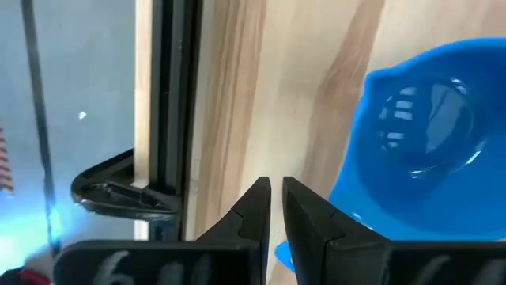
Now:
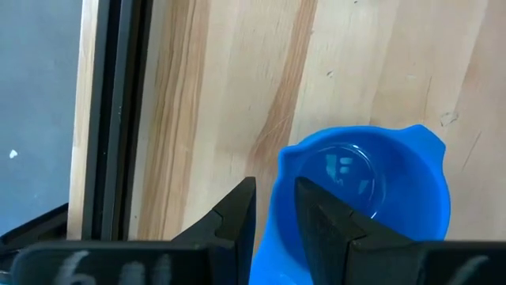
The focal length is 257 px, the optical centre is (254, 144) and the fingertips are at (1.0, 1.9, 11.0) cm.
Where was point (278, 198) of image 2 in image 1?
[359, 132]
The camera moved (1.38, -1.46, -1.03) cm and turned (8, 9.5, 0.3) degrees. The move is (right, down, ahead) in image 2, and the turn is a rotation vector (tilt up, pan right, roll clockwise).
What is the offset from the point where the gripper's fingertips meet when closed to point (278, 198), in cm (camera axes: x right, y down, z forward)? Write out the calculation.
In image 1: (359, 132)
Lens distortion: small
With the camera's turn undone = (359, 132) rotated by (-8, -9.5, -0.3) degrees = (312, 167)
Parallax in x = 312 - 278 = 34 px
Pixels from centre = 312 - 254 = 58 px
Depth = (focal length · move right - pixels from centre · move ahead) / parallax = (257 · 1.38 - 58 · (-1.03)) / 34 = (354.66 - (-59.74)) / 34 = 414.4 / 34 = 12.2 cm
Right of the camera = (x - centre x) · depth / focal length = (278 - 254) · 12.2 / 257 = 1.1 cm
Down from the camera = (y - centre y) · depth / focal length = (198 - 144) · 12.2 / 257 = 2.6 cm
From the fingertips = (right, down, depth) - fingertips = (1.1, 2.6, 12.2) - (1.0, 1.9, 11.0) = (0.1, 0.7, 1.2) cm
Between the fingers? maybe
